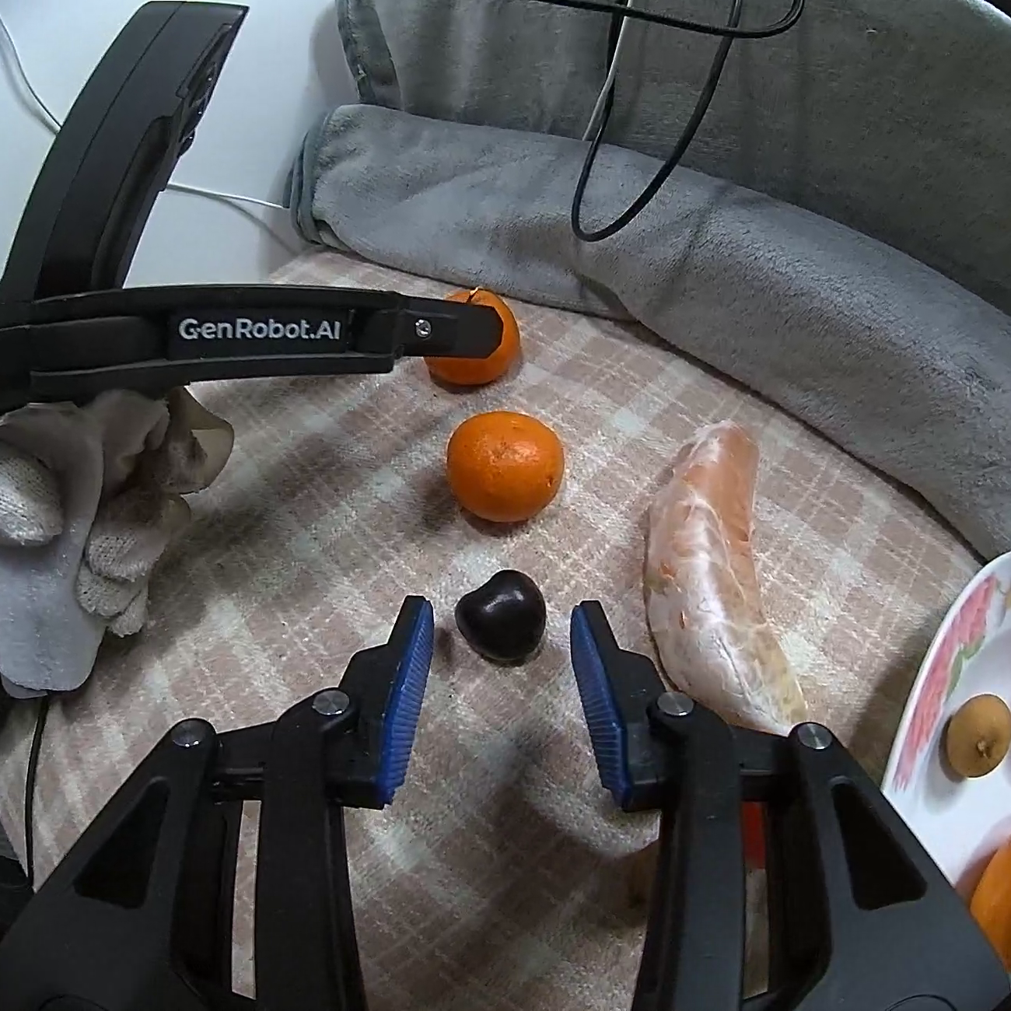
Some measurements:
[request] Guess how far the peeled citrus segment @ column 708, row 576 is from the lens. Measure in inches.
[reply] Depth: 4 in.
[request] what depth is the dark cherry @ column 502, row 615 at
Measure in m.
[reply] That's 0.12 m.
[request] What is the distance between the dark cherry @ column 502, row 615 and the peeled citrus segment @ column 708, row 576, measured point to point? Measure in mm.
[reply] roughly 54 mm
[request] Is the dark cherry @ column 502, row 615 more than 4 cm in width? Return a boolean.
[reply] False
